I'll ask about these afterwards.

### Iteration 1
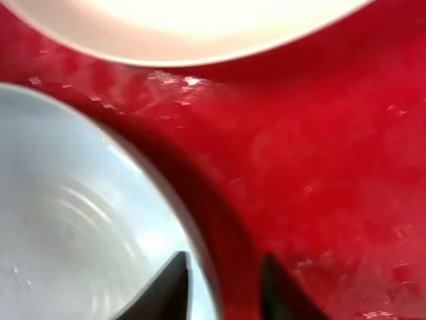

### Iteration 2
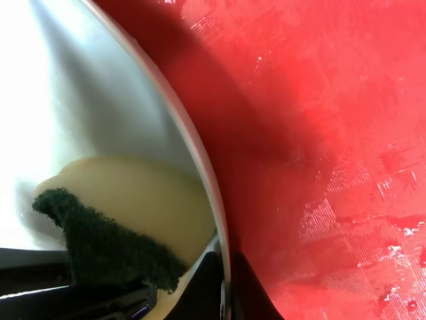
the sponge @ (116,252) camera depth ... 8.0 cm
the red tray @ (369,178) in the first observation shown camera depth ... 8.7 cm
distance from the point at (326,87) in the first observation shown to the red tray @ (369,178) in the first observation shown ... 3.1 cm
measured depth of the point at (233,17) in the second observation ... 6.9 cm
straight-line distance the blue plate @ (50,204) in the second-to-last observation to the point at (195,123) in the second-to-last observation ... 7.5 cm
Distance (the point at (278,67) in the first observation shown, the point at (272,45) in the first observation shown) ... 0.9 cm
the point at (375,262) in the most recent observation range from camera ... 8.0 cm
